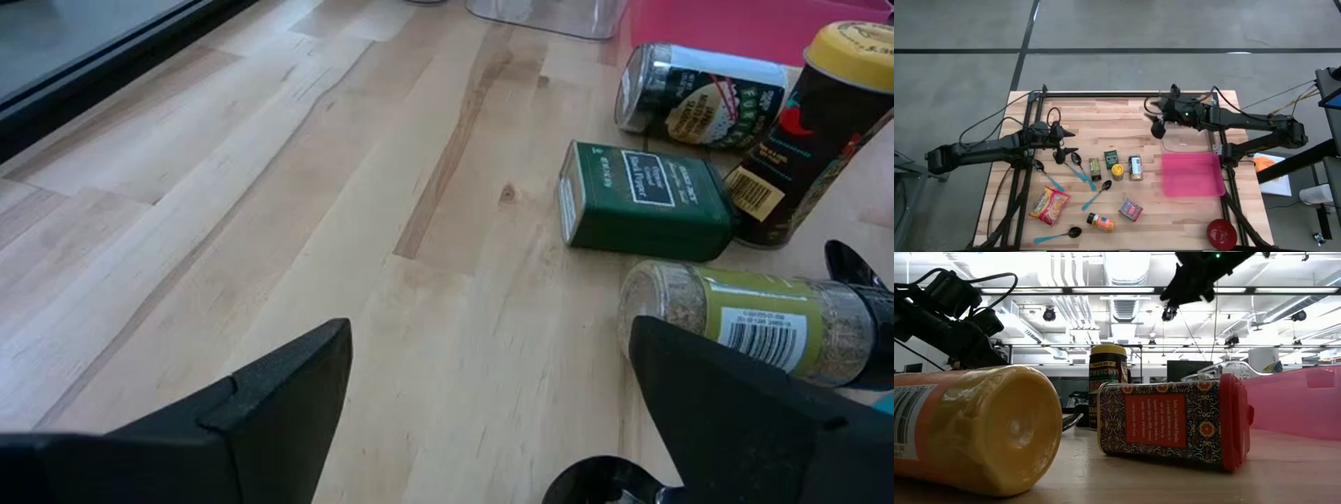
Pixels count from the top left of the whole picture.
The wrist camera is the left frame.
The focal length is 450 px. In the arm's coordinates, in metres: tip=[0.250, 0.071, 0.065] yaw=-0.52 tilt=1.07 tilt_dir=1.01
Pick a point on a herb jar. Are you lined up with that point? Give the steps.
Herb jar: at (755, 321)
Going straight down, the gripper lands at: (463, 450)
Gap right in the image ≈ 0.109 m
Gap up in the image ≈ 0.036 m
Image right, in the arm's axes = (cos(yaw), sin(yaw)) = (cos(-0.52), sin(-0.52)) = (0.868, -0.497)
Image up, in the arm's axes = (-sin(yaw), cos(yaw)) = (0.497, 0.868)
Move = gap right × image right + gap up × image up = 0.109 × (0.868, -0.497) + 0.036 × (0.497, 0.868) = (0.113, -0.023) m
Goal = tip + move = (0.250, 0.071) + (0.113, -0.023) = (0.363, 0.048) m
Distance to move = √(0.113² + (-0.023)²) = 0.115 m
Lined up (within 0.02 m)? 0.115 ≥ 0.02, so no
